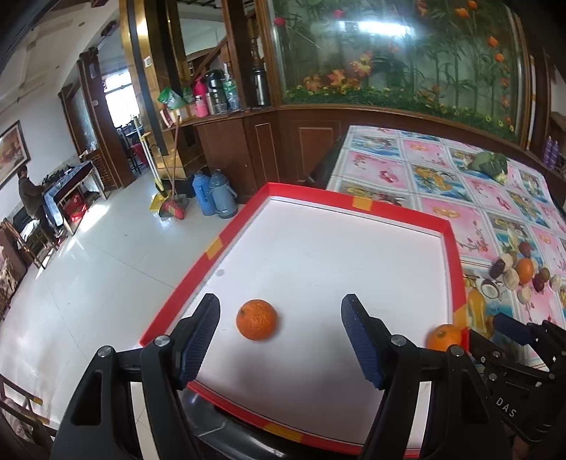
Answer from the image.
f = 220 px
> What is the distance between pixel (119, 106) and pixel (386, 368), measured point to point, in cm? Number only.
442
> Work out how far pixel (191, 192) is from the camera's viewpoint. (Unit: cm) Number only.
193
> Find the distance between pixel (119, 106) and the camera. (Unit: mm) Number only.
2470
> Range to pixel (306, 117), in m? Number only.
1.23
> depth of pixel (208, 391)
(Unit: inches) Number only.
5
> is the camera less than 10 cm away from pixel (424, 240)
No
